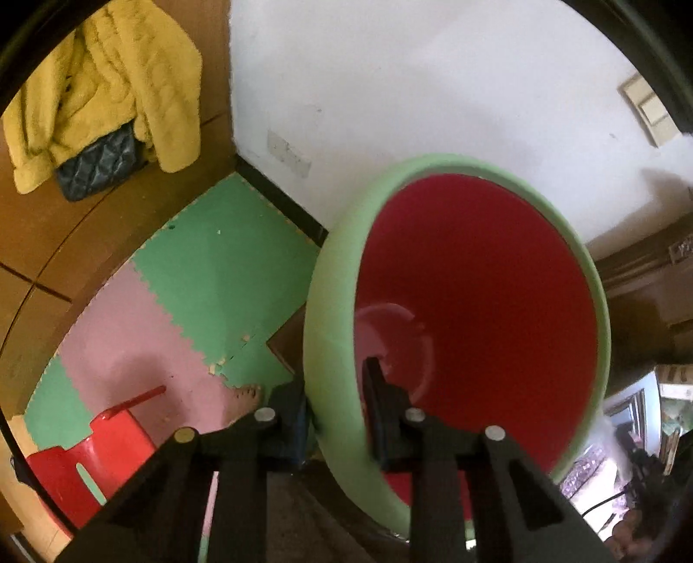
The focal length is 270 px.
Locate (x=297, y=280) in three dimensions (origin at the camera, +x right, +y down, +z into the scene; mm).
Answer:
(-132, -52, 920)

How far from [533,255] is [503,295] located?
4.7cm

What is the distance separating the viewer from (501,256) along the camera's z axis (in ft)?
0.567

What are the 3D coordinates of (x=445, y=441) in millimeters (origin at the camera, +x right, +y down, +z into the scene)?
(32, 42, 63)

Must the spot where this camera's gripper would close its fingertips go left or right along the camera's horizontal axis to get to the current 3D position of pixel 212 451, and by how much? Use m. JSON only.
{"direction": "left", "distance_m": 0.036}

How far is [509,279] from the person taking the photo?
0.589ft

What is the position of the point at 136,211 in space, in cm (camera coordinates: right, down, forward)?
(-64.9, -27.5, 64.8)

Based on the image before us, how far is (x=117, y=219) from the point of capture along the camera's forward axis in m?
0.588

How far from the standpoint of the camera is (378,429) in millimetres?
72

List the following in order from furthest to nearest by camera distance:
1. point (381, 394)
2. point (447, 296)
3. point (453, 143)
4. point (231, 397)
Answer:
point (231, 397) → point (453, 143) → point (447, 296) → point (381, 394)

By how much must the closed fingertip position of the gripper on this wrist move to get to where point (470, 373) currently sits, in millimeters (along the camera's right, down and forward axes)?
(129, 40, 92)

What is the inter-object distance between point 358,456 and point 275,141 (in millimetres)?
794

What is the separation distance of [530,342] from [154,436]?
1.027 meters

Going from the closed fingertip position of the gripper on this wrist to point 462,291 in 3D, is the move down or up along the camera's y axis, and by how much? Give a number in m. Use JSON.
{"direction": "up", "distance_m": 0.038}

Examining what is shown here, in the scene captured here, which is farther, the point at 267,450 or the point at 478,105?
the point at 478,105

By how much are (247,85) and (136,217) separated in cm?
54.8

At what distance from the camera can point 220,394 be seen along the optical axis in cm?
76.4

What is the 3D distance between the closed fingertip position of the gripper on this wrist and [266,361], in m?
0.756

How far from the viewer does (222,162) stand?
89.4cm

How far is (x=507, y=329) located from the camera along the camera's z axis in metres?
0.196

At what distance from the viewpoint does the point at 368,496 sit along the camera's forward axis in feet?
0.235

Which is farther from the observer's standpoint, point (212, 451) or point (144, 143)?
point (144, 143)

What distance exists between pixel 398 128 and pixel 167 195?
79.0 centimetres

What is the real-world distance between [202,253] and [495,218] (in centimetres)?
93.7

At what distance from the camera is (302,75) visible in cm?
41.1

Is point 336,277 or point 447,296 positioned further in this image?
point 447,296

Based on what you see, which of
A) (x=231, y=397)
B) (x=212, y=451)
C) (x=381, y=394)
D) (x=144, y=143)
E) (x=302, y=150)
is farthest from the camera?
(x=231, y=397)
